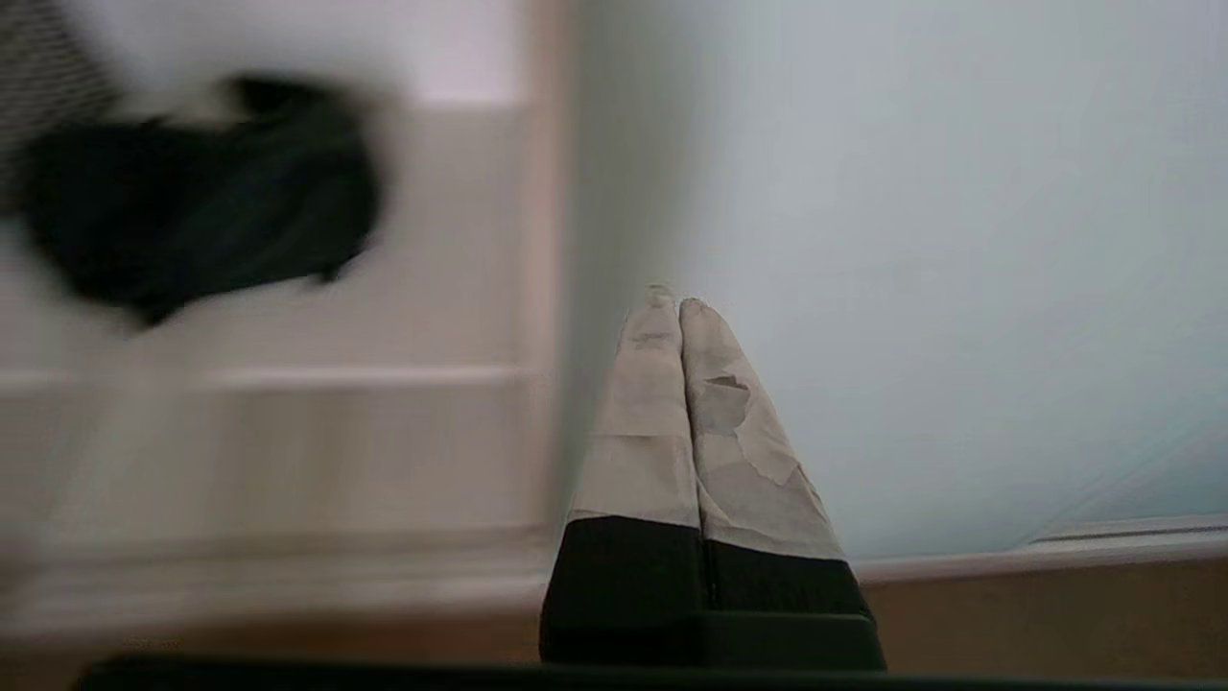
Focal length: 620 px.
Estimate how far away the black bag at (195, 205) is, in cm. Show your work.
Physical span ≈ 32.6 cm
Opposite edges: (40, 251), (368, 154)
Span in pixels = sqrt((368 - 40)^2 + (251 - 154)^2) = 342 px
Depth = focal length * physical span / span in pixels = 620 * 32.6 / 342 = 59.1 cm
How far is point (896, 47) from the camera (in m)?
0.511
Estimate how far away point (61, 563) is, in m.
0.900
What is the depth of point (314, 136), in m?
0.663
